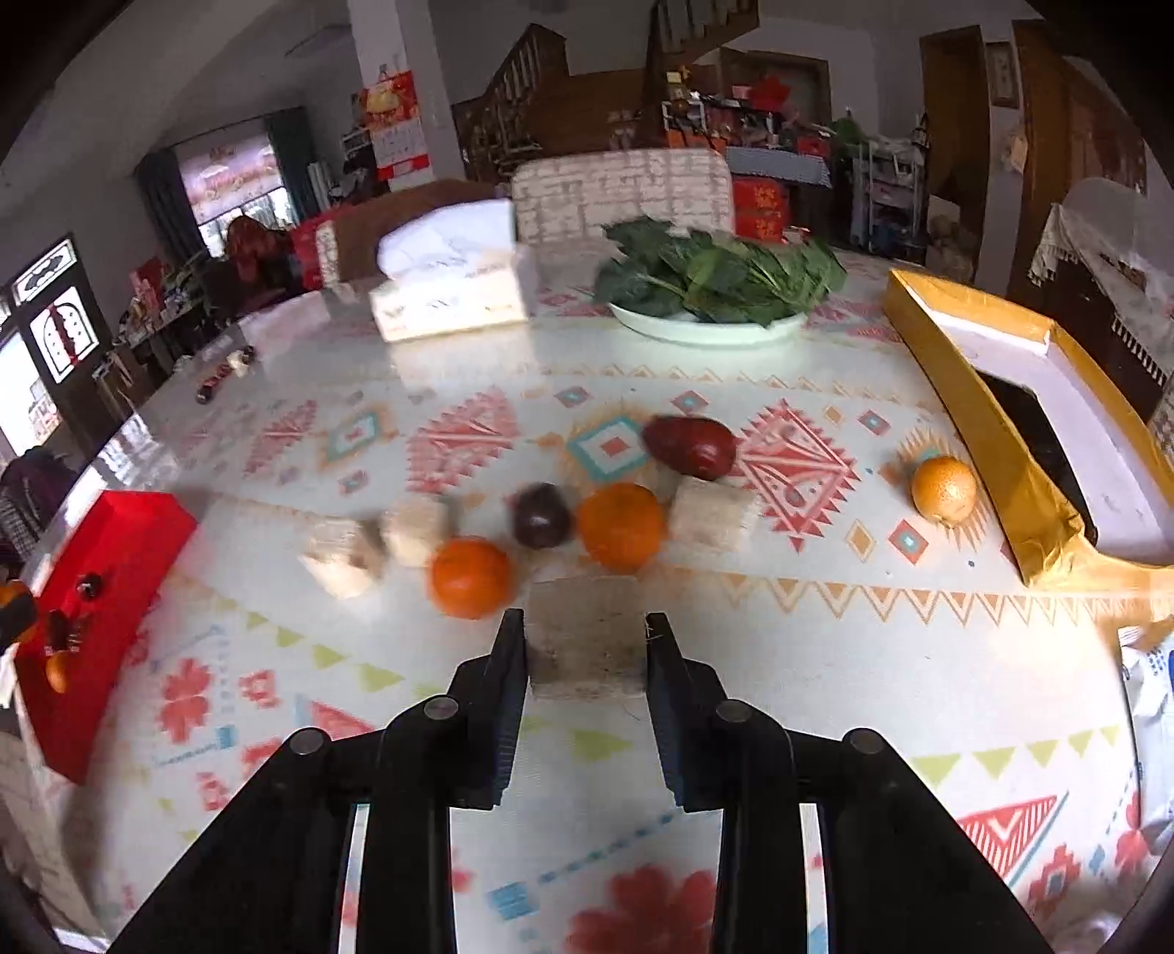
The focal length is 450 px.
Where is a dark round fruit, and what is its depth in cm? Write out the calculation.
Position in the image: (544, 521)
Edges: (542, 483), (542, 548)
Size in the image = 548 - 483 = 65 px
Real size: about 2.7 cm
Depth = focal length * real size / size in the image = 450 * 2.7 / 65 = 18.7 cm
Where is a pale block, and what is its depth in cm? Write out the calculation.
Position in the image: (585, 624)
Edges: (583, 577), (589, 699)
Size in the image = sqrt((589 - 583)^2 + (699 - 577)^2) = 122 px
Real size: about 3.2 cm
Depth = focal length * real size / size in the image = 450 * 3.2 / 122 = 11.8 cm
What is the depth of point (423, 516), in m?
0.194
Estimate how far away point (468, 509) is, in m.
0.219
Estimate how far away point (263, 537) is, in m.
0.229
